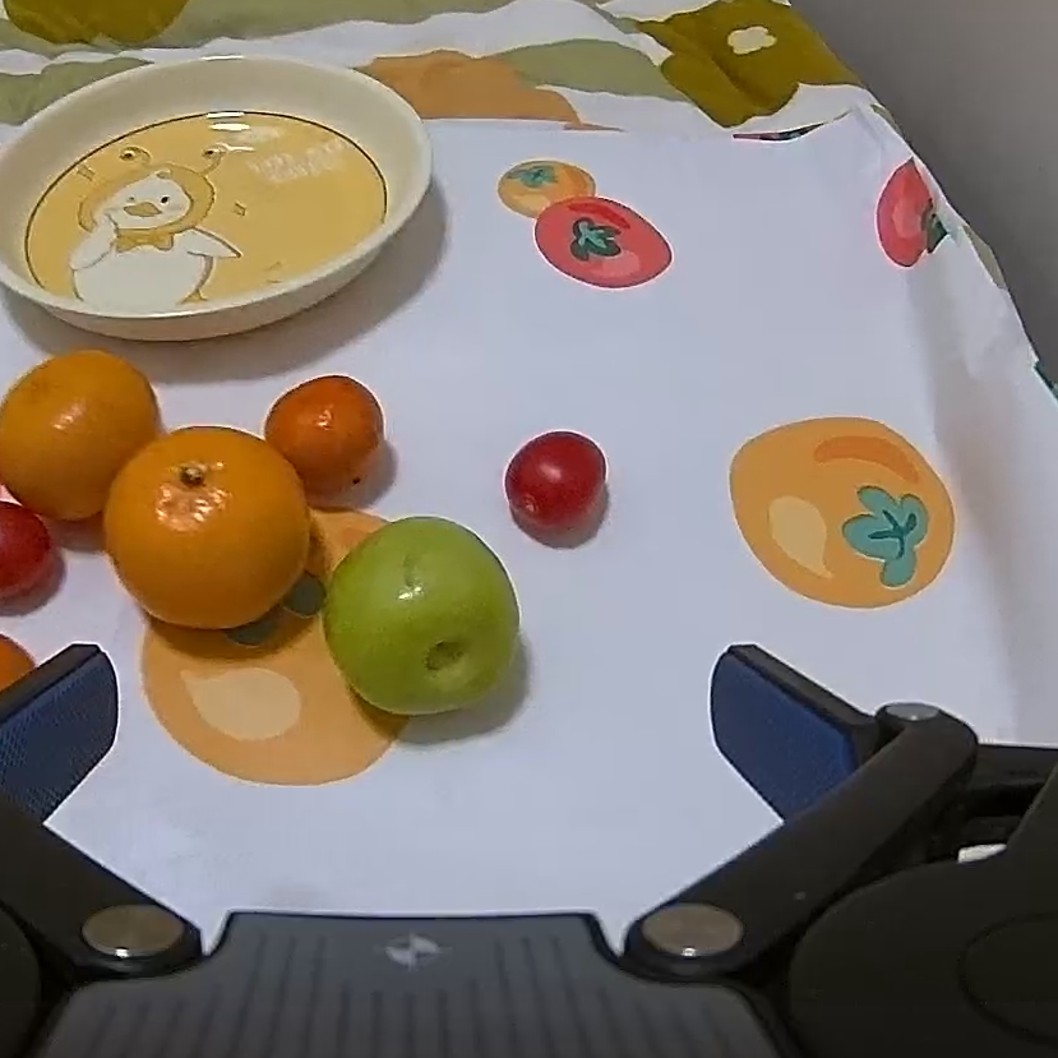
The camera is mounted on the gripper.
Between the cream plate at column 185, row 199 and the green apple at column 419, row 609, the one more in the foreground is the green apple.
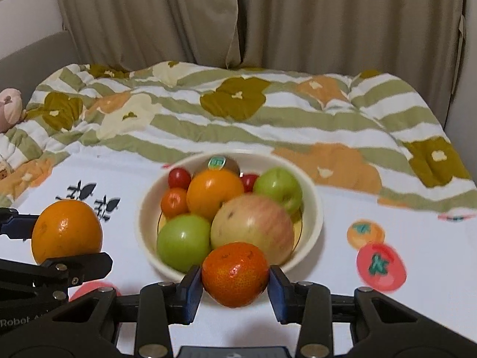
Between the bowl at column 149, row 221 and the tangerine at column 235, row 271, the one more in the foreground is the tangerine.
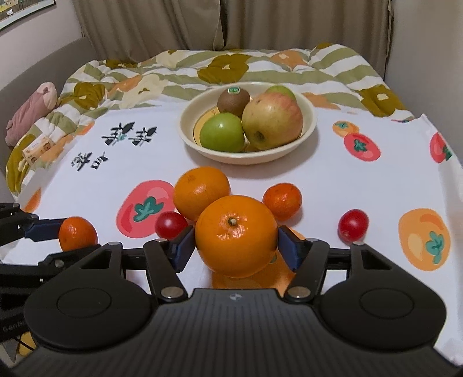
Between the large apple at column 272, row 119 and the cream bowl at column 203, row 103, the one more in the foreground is the large apple.
